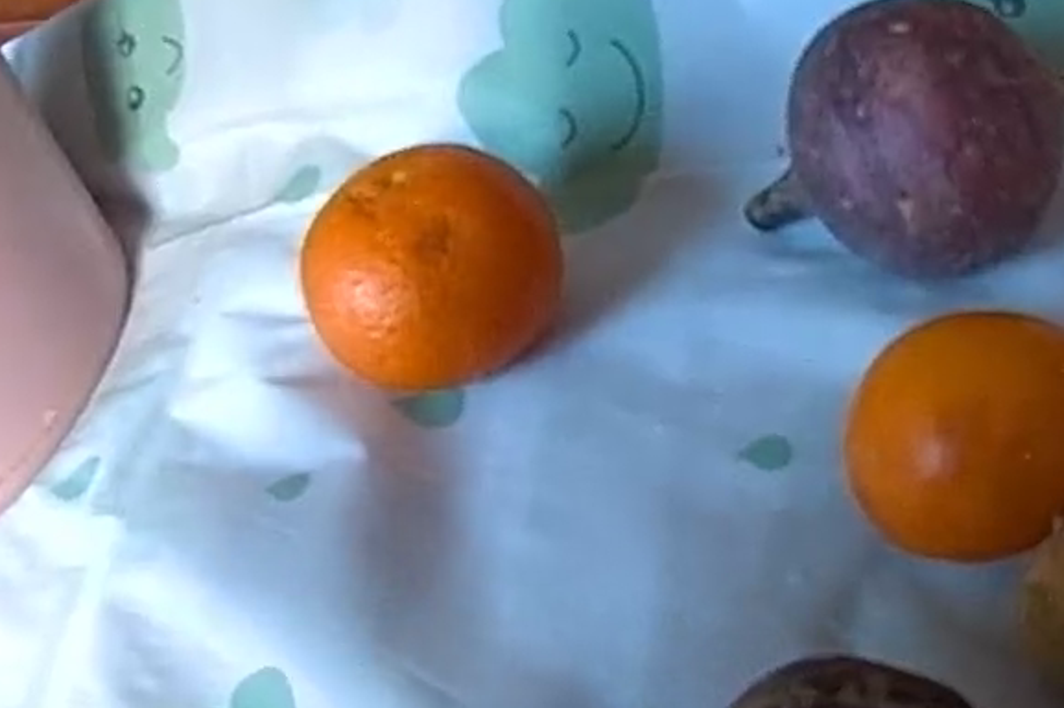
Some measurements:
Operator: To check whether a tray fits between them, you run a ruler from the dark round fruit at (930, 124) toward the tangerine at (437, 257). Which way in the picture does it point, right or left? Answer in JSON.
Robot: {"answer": "left"}
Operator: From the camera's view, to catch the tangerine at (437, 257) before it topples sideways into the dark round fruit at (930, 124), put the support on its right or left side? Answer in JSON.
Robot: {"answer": "right"}
